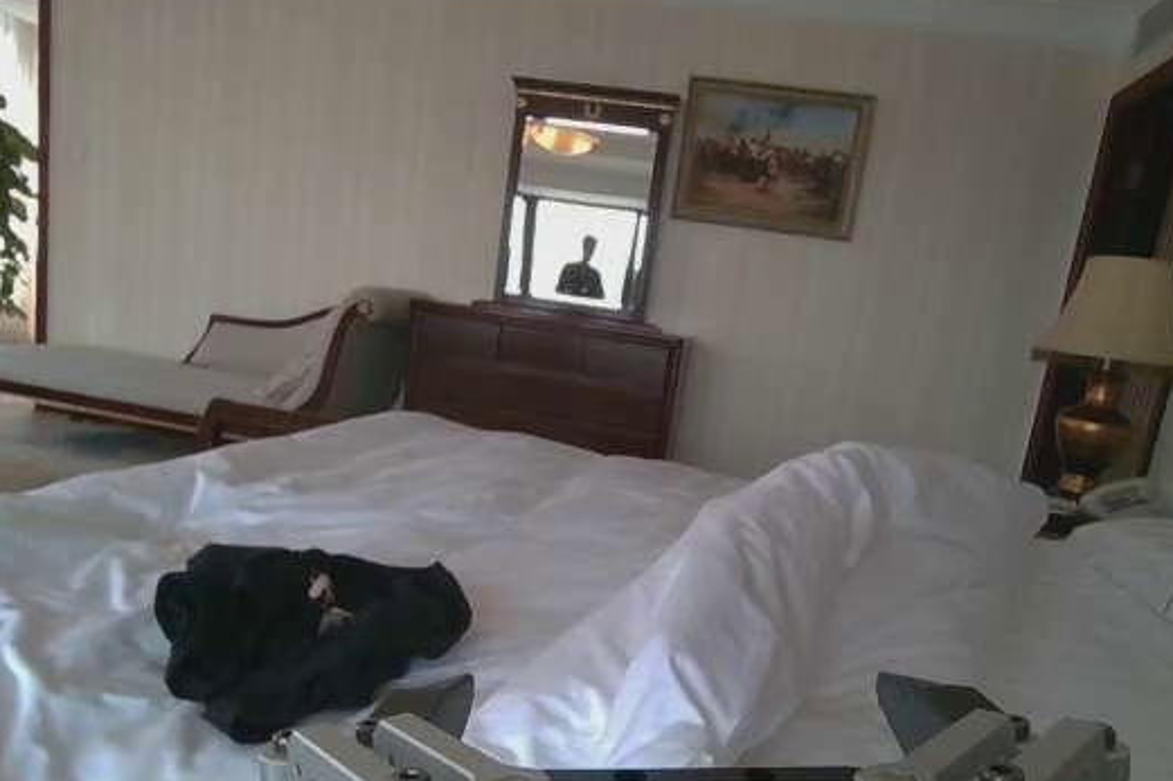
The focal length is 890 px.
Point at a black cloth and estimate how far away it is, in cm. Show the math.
Pixel: (282, 635)
Edge pixels: (169, 640), (441, 654)
Apparent size = √((441 − 169)² + (654 − 640)²) = 272 px
True size ≈ 23.9 cm
Distance = focal length × true size / apparent size = 890 × 23.9 / 272 = 78.2 cm
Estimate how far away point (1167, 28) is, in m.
3.107
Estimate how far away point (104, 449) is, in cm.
386.1
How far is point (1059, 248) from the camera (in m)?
3.680
